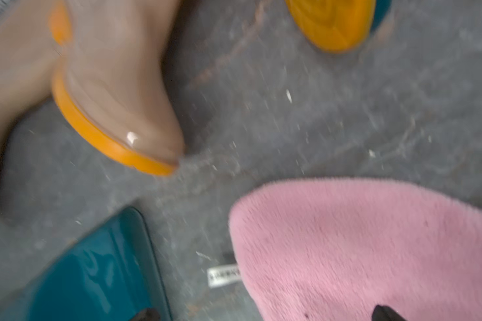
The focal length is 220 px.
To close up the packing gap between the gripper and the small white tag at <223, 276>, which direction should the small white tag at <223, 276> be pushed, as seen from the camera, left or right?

right

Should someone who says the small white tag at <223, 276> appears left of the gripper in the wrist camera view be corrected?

no

